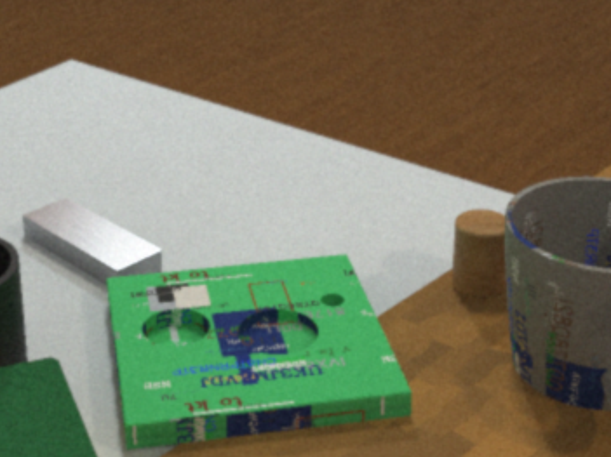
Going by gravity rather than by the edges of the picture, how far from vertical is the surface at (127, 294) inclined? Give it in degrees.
90
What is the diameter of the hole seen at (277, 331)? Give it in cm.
3.2
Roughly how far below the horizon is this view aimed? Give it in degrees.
29
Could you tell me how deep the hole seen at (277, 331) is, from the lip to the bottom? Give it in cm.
0.5
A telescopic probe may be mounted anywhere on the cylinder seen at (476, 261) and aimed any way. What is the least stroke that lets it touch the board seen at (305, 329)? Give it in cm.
4.2
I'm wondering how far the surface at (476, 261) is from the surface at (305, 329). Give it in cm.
7.9
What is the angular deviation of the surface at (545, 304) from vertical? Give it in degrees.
5
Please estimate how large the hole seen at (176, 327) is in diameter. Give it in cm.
2.7
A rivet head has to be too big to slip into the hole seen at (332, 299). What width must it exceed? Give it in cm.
1.0
